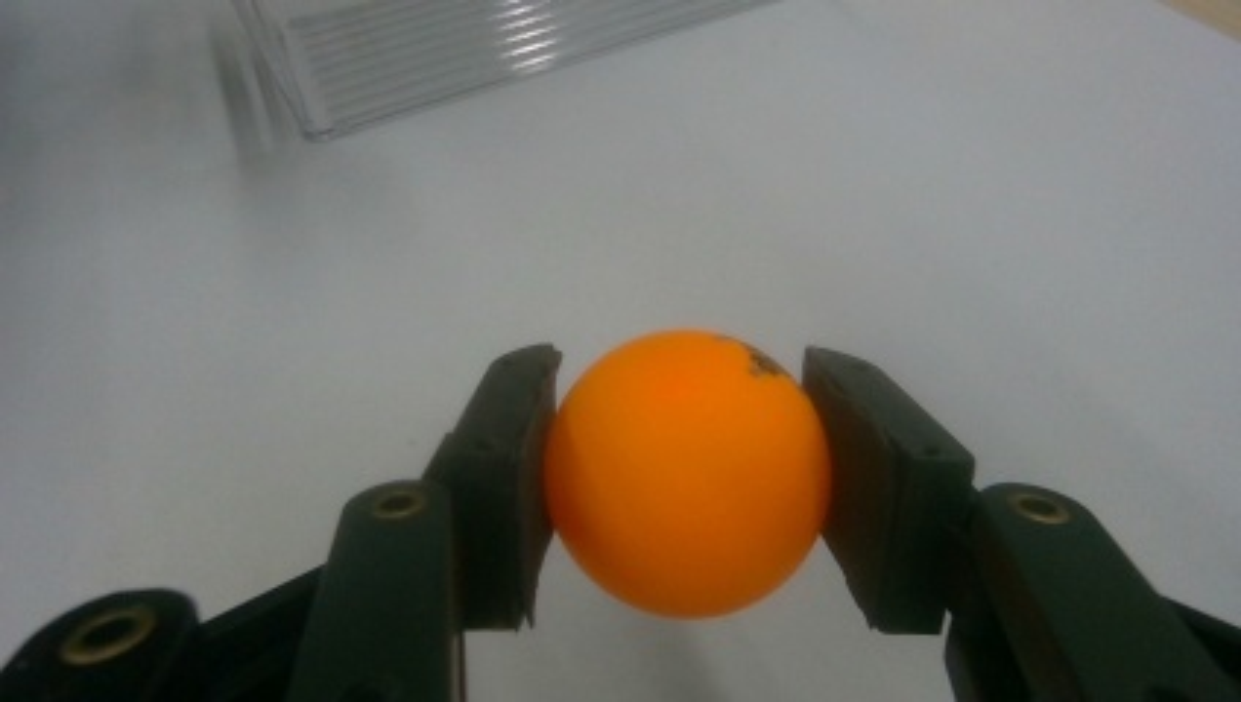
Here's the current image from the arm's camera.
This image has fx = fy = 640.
1. Tell me the width of the orange ball in the real world. Answer in mm.
Close to 36 mm.
2. Let me know the depth of the orange ball. Answer in mm.
That's 73 mm.
